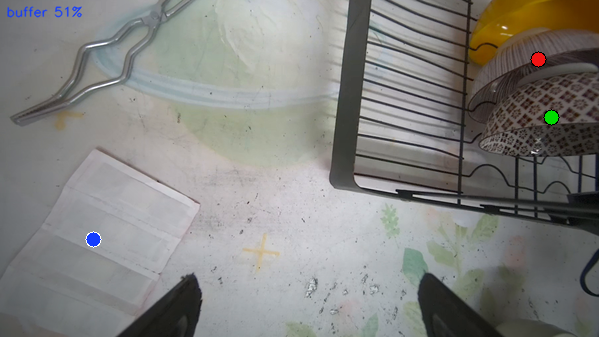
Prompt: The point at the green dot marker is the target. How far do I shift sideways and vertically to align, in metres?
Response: 0.199 m right, 0.035 m up

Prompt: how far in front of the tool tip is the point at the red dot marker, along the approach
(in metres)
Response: ~0.147 m

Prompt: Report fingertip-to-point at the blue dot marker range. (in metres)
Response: ~0.181 m

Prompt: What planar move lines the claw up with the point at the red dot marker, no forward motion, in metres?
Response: 0.200 m right, 0.074 m up

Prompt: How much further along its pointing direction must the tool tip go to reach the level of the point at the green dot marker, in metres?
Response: ~0.115 m

